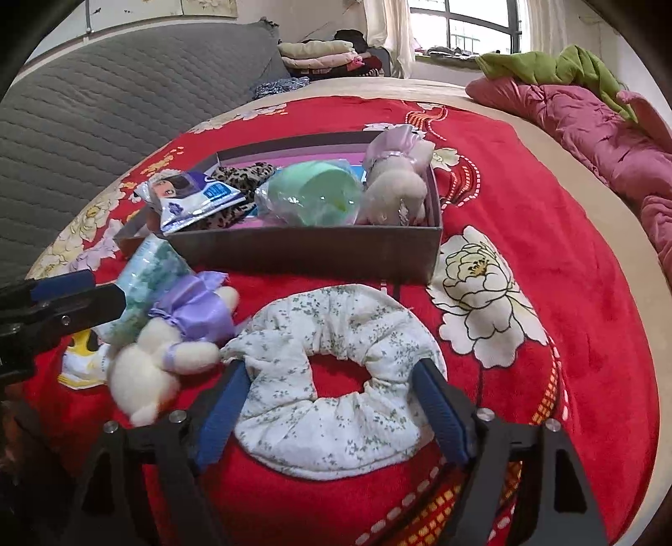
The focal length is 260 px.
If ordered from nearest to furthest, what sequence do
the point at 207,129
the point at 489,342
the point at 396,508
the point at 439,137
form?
the point at 396,508 → the point at 489,342 → the point at 439,137 → the point at 207,129

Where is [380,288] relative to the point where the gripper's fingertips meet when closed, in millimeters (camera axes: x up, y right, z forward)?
(40, 26, 18)

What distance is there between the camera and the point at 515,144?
0.318m

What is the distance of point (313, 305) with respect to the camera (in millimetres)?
128

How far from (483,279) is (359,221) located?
86mm

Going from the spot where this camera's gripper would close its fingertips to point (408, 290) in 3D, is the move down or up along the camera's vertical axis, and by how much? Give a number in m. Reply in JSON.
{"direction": "up", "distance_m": 0.039}

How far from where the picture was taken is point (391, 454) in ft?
0.285

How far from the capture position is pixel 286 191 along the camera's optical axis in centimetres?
13.3

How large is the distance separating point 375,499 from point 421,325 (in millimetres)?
85

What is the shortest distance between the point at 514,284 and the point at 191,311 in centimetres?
18.6

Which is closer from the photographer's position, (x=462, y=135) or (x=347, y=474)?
(x=347, y=474)

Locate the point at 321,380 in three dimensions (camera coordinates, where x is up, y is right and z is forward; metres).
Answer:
(-0.041, -0.006, 0.118)

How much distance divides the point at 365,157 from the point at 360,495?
0.751 feet

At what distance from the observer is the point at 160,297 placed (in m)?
0.132

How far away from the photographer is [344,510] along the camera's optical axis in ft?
0.258

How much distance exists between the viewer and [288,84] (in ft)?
3.415

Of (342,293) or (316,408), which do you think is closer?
(316,408)

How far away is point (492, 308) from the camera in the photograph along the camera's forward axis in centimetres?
11.6

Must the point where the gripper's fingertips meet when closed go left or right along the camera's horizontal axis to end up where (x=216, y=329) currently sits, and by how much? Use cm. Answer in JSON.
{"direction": "left", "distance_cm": 6.8}

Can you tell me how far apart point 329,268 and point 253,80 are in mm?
1448

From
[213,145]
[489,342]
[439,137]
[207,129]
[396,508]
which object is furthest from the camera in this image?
[207,129]

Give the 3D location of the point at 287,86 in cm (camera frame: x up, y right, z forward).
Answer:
(111.2, -24.4, 103.2)

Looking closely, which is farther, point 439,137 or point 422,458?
point 439,137

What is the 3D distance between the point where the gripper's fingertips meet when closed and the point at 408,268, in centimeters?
6.9

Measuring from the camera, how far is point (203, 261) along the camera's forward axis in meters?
0.176

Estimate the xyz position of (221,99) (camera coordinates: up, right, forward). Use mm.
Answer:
(855, -490, 814)

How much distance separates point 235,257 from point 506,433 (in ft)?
0.574
